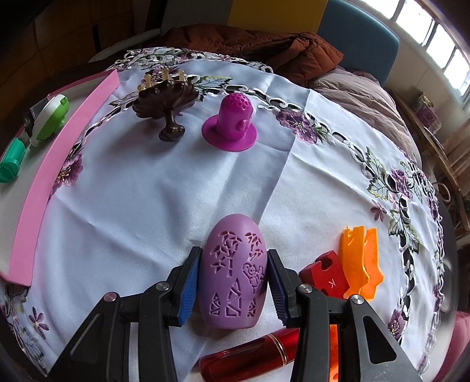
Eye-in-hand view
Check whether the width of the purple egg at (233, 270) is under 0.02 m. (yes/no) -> No
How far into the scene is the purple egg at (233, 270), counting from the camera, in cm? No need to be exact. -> 9 cm
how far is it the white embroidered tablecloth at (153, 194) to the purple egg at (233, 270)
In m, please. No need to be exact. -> 0.09 m
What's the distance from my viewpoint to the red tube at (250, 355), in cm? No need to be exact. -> 8 cm
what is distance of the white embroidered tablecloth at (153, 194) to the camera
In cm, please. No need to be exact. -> 13 cm
